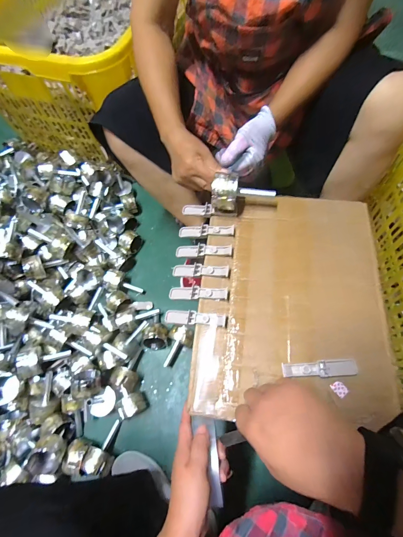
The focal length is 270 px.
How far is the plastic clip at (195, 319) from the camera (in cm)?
41.6
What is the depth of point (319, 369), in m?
0.360
